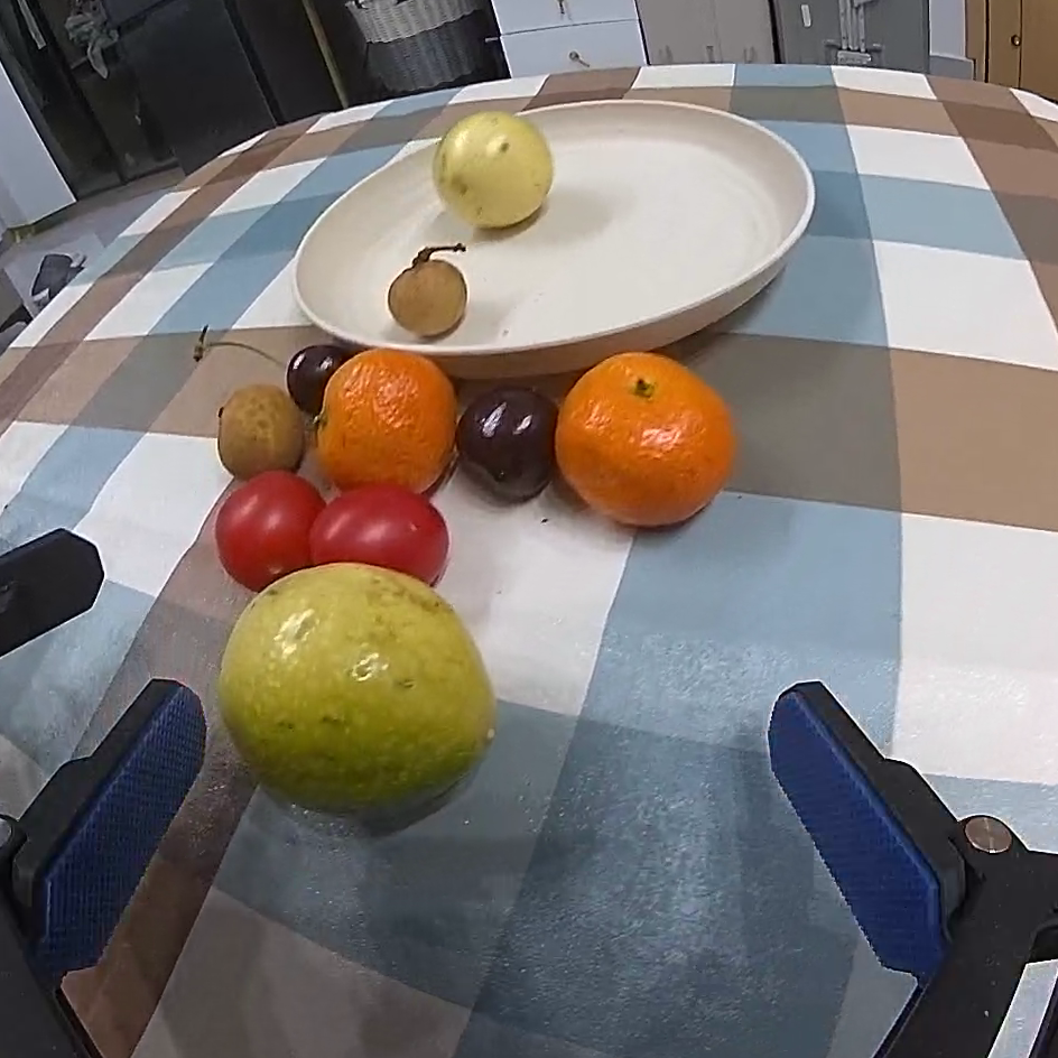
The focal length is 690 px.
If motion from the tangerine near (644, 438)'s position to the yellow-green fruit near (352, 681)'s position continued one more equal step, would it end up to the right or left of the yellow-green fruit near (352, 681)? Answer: Left
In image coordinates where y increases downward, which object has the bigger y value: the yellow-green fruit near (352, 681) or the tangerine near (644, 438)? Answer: The yellow-green fruit
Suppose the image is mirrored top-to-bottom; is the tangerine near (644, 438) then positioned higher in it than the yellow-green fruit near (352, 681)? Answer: No
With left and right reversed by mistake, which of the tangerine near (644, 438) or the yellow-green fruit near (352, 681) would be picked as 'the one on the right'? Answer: The yellow-green fruit
